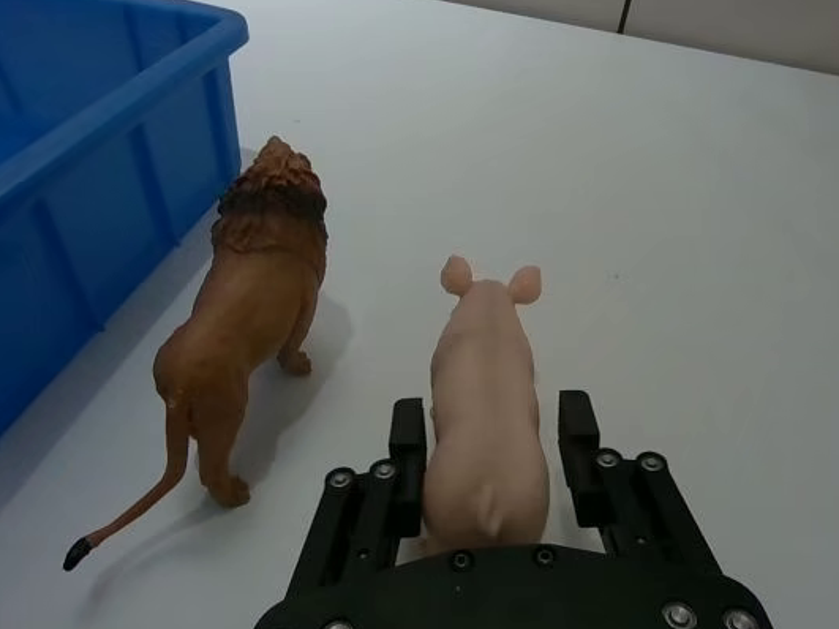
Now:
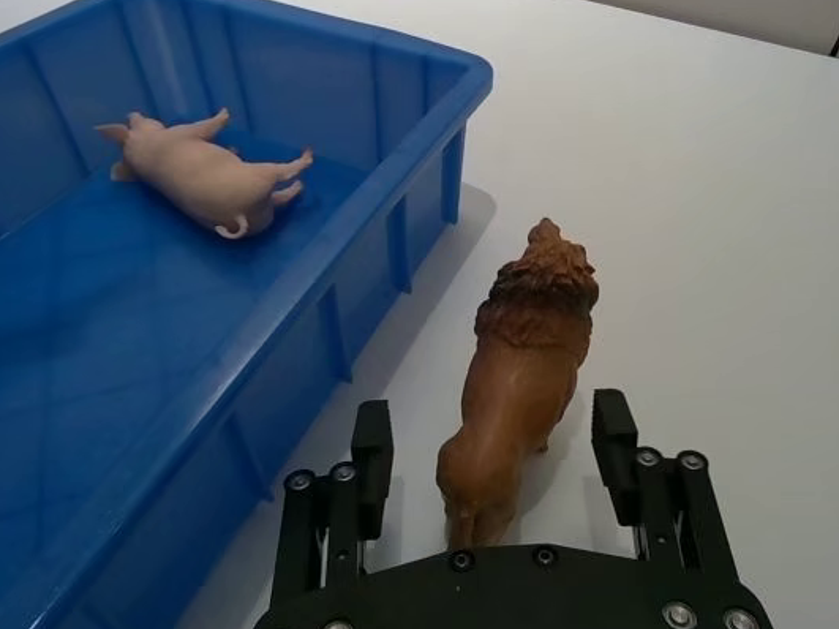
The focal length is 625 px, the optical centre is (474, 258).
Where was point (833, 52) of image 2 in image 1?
[619, 30]
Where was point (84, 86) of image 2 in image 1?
out of view
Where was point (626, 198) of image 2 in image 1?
[414, 154]
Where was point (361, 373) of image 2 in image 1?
[118, 321]
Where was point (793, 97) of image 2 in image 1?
[579, 65]
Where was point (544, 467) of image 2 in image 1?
[307, 388]
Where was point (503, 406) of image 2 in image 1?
[219, 304]
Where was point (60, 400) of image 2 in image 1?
out of view
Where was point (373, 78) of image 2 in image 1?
[132, 39]
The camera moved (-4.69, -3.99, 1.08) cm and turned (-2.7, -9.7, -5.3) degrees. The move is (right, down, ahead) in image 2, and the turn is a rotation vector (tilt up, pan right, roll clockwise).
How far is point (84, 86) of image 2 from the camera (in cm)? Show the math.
Same point in image 1: out of view, so can't triangulate
Depth ≈ 26.6 cm
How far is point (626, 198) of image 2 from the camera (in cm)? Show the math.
Same point in image 1: (414, 154)
Lens distortion: small
Corrected for the turn = (414, 154) rotated by (2.7, 9.7, 5.3) degrees = (531, 123)
Disparity in x = 531 − 626 = -95 px
Pixels from centre = 531 − 474 = 57 px
Depth = (focal length × move right − pixels from centre × move ahead) ÷ disparity = (625 × (-4.69) − 57 × 1.08) ÷ (-95) = (-2931.25 − 61.56) ÷ (-95) = -2992.81 ÷ (-95) = 31.5 cm
